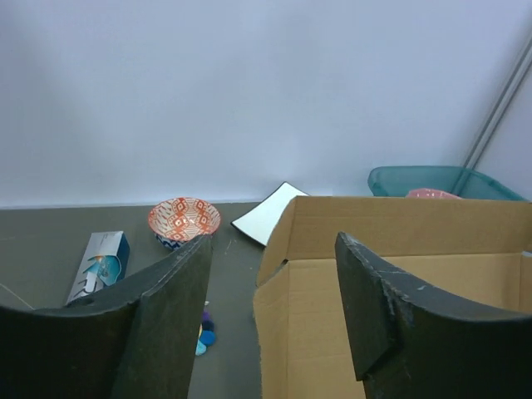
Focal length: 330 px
Under 13 cm from my fingertips to the box at (x=464, y=245)? True or false? False.
